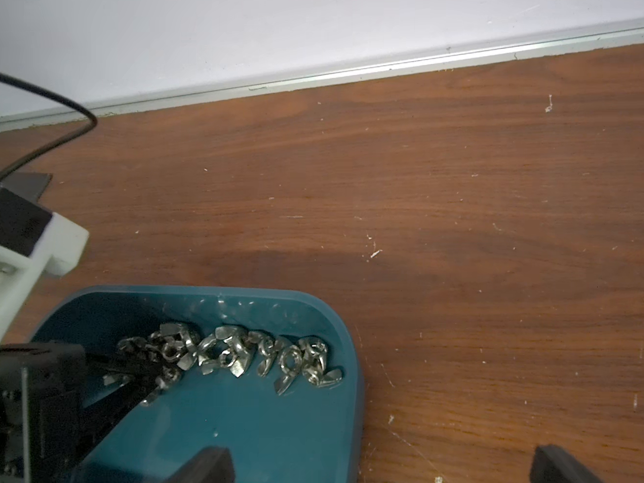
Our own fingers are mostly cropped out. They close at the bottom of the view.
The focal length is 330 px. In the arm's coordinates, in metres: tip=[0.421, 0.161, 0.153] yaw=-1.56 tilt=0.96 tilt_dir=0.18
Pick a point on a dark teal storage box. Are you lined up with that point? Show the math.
Dark teal storage box: at (292, 437)
Going straight down, the gripper lands at: (415, 465)
Error right in the picture ≈ -0.084 m
Error up in the picture ≈ 0.015 m
Picture right, in the arm's axes = (cos(yaw), sin(yaw)) = (cos(-1.56), sin(-1.56)) = (0.011, -1.000)
Picture up, in the arm's axes = (-sin(yaw), cos(yaw)) = (1.000, 0.011)
Move = error right × picture right + error up × picture up = -0.084 × (0.011, -1.000) + 0.015 × (1.000, 0.011) = (0.014, 0.084) m
Target = tip + move = (0.421, 0.161) + (0.014, 0.084) = (0.435, 0.245) m
Length of the move = √(0.014² + 0.084²) = 0.085 m
Lined up (within 0.02 m)? 0.085 ≥ 0.02, so no
